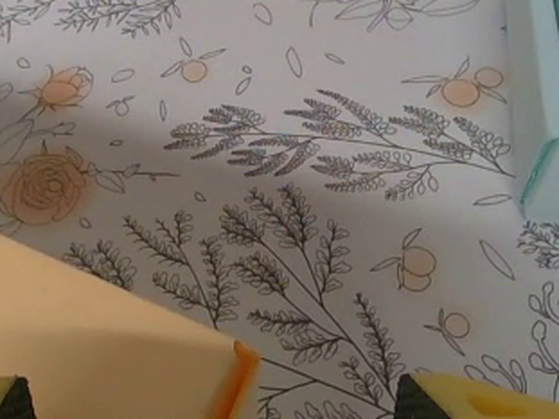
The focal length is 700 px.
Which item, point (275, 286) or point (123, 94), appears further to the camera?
point (123, 94)

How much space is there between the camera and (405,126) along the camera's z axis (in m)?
0.229

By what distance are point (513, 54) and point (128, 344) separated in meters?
0.172

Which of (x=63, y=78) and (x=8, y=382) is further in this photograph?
(x=63, y=78)

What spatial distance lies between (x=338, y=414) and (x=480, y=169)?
3.35 inches

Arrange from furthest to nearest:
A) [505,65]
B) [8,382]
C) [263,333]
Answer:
[505,65] > [263,333] > [8,382]

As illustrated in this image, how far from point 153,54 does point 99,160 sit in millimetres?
45

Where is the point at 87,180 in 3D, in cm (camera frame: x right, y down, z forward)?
(-6.4, -1.0, 22.7)

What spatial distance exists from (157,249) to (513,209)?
0.352ft

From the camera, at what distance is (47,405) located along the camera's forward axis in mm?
97

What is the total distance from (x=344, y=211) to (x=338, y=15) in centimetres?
7.6

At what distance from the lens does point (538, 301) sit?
205mm

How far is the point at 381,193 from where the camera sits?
22.0 centimetres

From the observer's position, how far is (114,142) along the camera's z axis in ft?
0.764

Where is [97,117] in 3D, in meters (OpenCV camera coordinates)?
(-0.063, -0.032, 0.237)

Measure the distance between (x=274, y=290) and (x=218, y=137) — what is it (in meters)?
0.055

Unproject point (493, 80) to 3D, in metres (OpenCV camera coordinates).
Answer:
(0.070, -0.043, 0.234)

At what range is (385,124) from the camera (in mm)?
230

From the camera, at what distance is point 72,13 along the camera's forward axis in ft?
0.843

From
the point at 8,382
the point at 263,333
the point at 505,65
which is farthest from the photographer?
the point at 505,65

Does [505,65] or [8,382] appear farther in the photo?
[505,65]

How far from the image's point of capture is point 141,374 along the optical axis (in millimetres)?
100

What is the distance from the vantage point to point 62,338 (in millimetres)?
103
